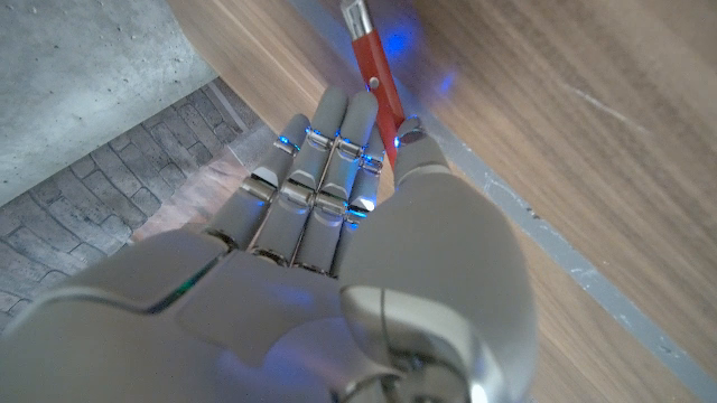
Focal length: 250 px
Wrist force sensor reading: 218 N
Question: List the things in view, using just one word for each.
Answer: Hand, handle, wood, bricks, concrete

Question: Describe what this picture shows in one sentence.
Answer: A grey robotic hand with metal joints reaches toward a red-handled object next to a wood-grain surface.

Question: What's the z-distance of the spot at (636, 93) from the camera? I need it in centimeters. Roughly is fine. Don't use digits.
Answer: eight centimetres

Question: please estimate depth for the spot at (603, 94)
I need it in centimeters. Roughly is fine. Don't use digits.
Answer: nine centimetres

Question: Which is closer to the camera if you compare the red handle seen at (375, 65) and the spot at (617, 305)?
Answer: the red handle seen at (375, 65)

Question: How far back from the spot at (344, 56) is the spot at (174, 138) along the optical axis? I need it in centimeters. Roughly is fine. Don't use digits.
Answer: twenty centimetres

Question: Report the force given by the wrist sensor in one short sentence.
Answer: The wrist force sensor reads 218 N.

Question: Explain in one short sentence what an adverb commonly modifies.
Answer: An adverb commonly modifies a verb, an adjective or another adverb.

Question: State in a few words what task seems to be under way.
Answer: Grasping a red-handled object

